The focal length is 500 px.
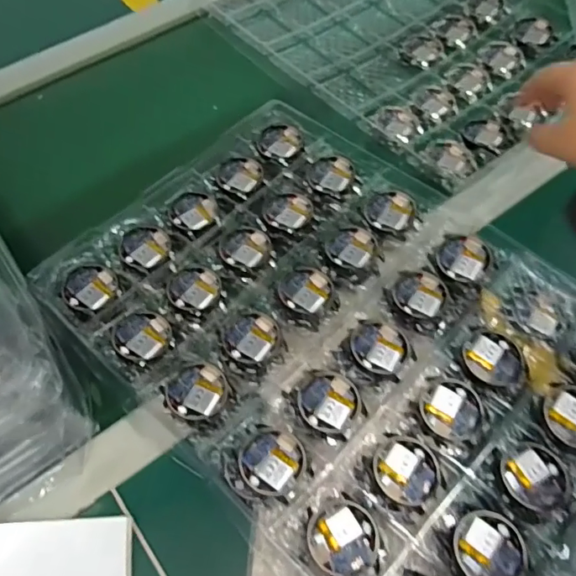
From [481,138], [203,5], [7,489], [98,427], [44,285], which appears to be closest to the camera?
[7,489]

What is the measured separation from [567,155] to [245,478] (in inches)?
12.12

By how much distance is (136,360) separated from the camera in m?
0.374

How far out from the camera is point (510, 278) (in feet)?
1.345

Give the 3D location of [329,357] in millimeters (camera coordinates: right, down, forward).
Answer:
(32, 54, 378)

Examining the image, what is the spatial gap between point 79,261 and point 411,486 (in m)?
0.320

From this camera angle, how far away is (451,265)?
0.409m

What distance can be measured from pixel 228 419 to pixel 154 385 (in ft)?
0.203

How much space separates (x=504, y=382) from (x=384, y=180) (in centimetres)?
21.0

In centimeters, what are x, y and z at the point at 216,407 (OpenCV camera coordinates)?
(-5.2, 8.7, 35.3)

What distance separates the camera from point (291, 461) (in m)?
0.327

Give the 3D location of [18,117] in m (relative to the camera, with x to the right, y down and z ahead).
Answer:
(-0.284, -0.177, 0.545)

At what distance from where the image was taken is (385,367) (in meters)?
0.363

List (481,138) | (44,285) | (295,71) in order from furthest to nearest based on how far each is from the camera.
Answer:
(295,71) > (481,138) > (44,285)

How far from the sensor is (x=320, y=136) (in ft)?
1.632

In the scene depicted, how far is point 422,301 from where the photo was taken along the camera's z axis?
1.285 ft

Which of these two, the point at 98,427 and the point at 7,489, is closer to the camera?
the point at 7,489

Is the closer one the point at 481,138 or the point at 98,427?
the point at 98,427

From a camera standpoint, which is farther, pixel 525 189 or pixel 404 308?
pixel 525 189

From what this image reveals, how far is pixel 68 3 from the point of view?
2.210ft

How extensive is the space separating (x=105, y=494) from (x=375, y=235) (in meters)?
0.294

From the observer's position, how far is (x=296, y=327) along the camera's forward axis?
15.22 inches

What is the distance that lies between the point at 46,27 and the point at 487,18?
0.540 metres
